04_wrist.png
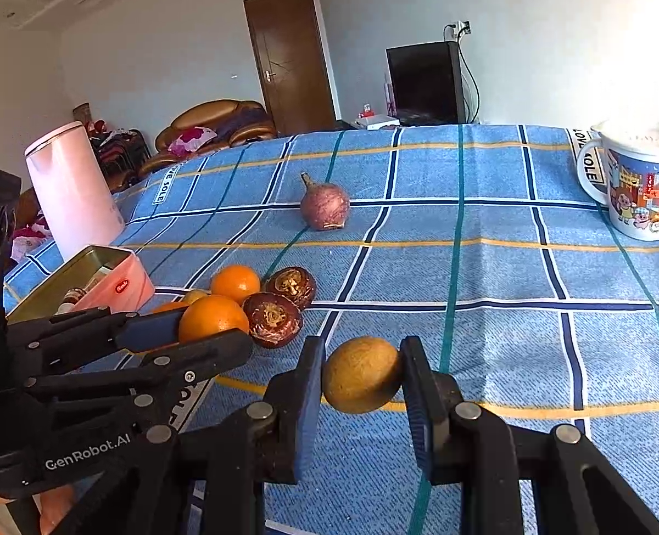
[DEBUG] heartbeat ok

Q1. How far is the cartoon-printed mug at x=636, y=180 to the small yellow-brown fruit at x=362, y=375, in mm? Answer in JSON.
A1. {"result_mm": 275}

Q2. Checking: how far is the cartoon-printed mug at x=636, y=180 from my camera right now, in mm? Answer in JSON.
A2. {"result_mm": 185}

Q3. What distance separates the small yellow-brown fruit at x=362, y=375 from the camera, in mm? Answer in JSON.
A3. {"result_mm": 102}

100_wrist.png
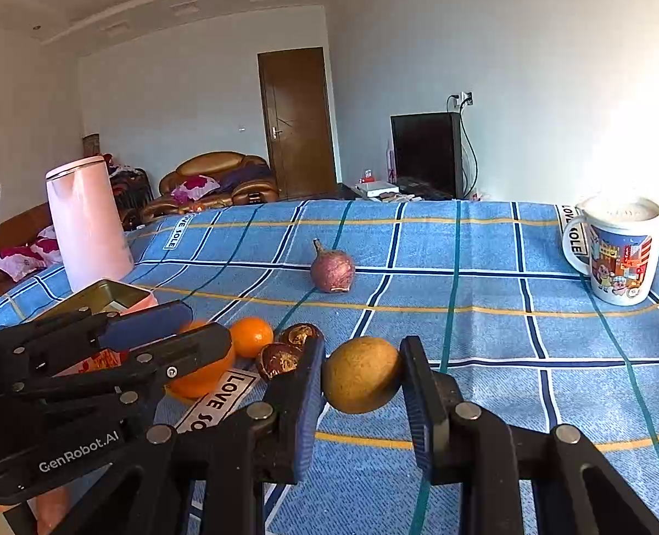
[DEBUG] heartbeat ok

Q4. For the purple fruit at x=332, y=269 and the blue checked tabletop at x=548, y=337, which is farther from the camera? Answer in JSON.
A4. {"result": "purple fruit"}

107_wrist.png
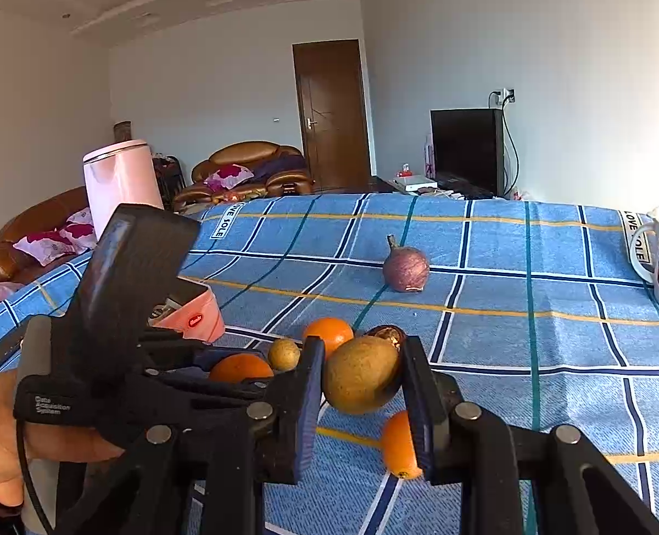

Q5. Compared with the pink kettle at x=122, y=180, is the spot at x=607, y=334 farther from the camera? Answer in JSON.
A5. {"result": false}

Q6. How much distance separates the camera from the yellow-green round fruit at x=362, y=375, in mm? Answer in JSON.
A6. {"result_mm": 102}

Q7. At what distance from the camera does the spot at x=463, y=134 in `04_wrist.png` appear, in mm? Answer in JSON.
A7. {"result_mm": 354}

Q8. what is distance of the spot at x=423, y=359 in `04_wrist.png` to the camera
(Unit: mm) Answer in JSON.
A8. {"result_mm": 101}

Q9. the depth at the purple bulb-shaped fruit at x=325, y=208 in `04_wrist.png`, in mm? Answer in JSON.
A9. {"result_mm": 317}

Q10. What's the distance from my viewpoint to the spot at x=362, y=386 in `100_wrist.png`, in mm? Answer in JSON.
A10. {"result_mm": 102}

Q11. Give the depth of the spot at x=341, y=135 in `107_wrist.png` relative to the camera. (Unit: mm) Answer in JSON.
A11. {"result_mm": 4322}

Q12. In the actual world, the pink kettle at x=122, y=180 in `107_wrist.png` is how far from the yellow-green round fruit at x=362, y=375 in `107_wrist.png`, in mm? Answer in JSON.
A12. {"result_mm": 492}

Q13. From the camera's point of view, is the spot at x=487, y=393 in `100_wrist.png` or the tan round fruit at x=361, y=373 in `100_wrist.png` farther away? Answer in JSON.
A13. {"result": "spot at x=487, y=393 in `100_wrist.png`"}

